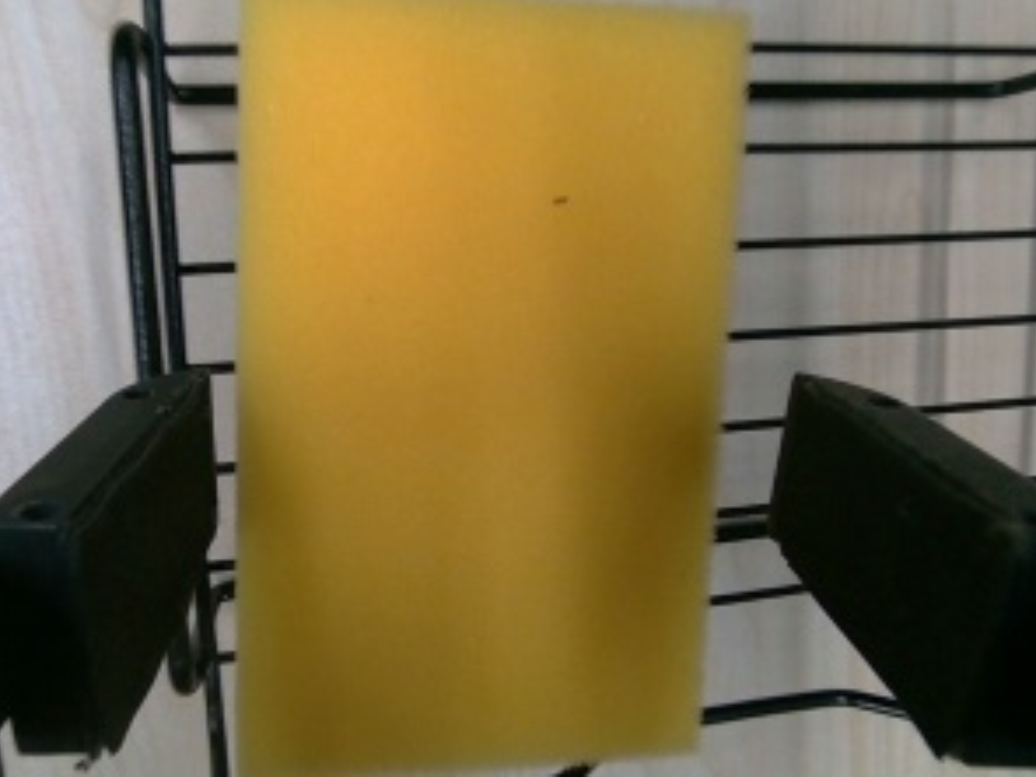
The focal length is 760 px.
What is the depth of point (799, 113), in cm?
18.1
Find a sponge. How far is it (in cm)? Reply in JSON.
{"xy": [484, 372], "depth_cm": 10.4}
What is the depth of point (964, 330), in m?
0.198
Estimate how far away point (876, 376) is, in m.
0.195
